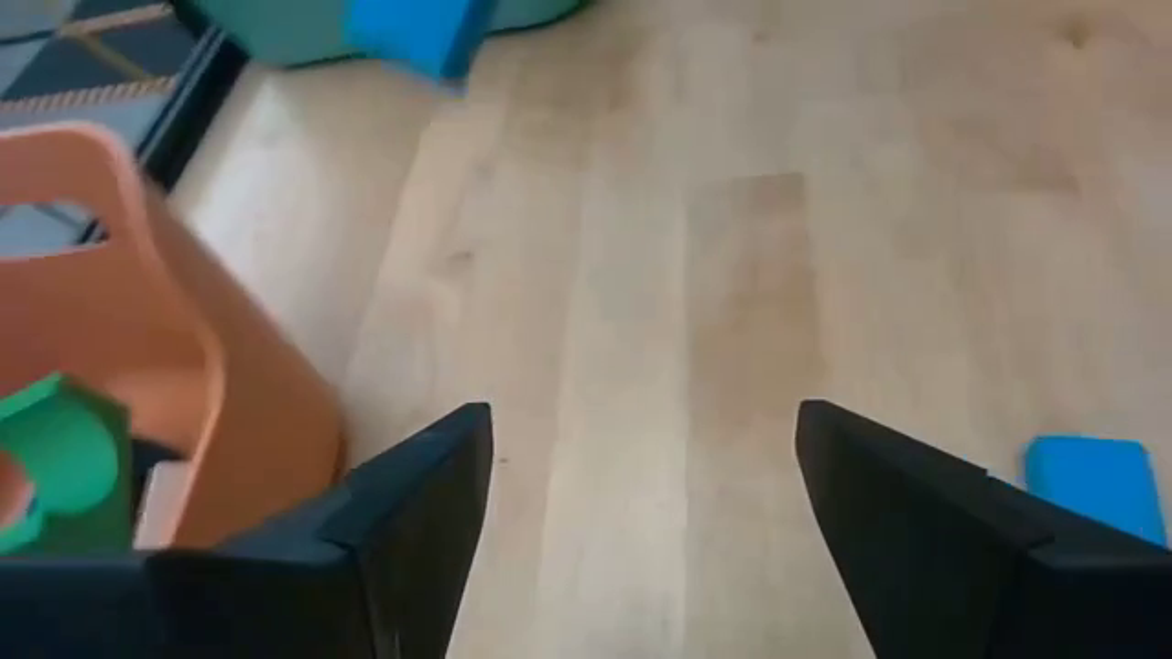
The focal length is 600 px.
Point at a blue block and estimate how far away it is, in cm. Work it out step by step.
Pixel: (416, 33)
Endpoints: (348, 41), (482, 41)
Size in the image = 482 - 348 = 134 px
Physical size ~ 3.3 cm
Depth = focal length * physical size / size in the image = 600 * 3.3 / 134 = 14.8 cm
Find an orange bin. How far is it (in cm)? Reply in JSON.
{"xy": [132, 313], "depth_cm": 22.1}
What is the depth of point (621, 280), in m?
0.239
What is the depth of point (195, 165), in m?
0.351
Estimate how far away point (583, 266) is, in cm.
24.7
